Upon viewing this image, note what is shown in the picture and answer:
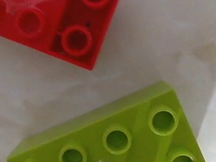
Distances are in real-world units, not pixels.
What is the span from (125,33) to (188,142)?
46 mm

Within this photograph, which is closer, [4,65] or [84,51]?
[84,51]

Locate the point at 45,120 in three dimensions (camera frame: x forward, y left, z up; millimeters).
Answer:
(116, 26, -16)

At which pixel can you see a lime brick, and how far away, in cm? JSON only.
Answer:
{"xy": [105, 155], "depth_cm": 9.9}

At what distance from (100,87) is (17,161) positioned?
42 millimetres

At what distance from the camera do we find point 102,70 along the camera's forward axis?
0.372ft

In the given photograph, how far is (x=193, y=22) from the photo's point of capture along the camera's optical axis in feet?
0.363

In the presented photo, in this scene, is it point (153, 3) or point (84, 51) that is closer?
point (84, 51)

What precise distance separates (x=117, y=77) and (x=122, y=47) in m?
0.012

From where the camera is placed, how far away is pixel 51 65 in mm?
113

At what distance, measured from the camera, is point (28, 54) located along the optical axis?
11.2 centimetres

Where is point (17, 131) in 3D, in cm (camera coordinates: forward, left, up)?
(11.7, 3.8, -2.1)

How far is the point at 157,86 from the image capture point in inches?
4.26

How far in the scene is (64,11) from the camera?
91 mm

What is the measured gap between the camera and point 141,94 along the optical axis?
0.351ft

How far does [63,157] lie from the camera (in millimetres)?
98

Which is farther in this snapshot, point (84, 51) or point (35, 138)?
point (35, 138)

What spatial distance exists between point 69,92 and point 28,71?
1.9 centimetres
